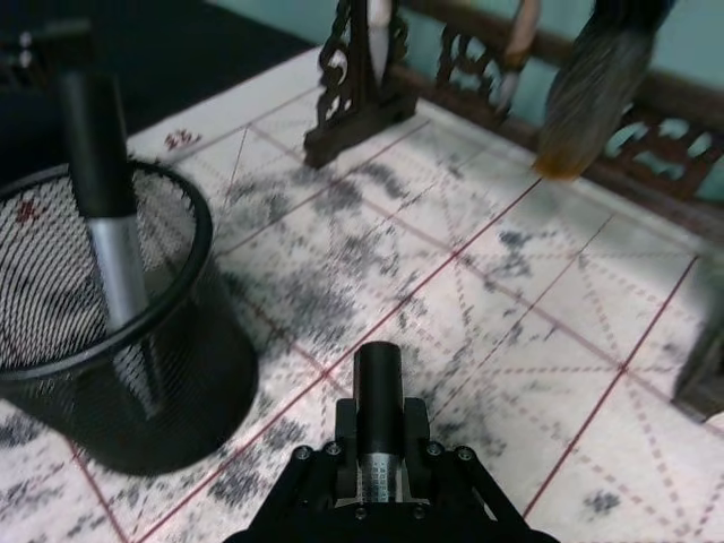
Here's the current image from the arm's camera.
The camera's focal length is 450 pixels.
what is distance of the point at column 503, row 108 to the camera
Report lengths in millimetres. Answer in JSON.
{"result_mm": 220}
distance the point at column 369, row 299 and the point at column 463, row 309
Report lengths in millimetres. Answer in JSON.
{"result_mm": 48}
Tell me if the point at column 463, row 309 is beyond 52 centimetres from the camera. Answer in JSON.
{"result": false}
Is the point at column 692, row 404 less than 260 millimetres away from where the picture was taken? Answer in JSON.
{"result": true}
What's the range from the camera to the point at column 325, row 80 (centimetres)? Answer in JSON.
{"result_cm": 26.8}
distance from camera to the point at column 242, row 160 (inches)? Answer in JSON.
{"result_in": 12.2}
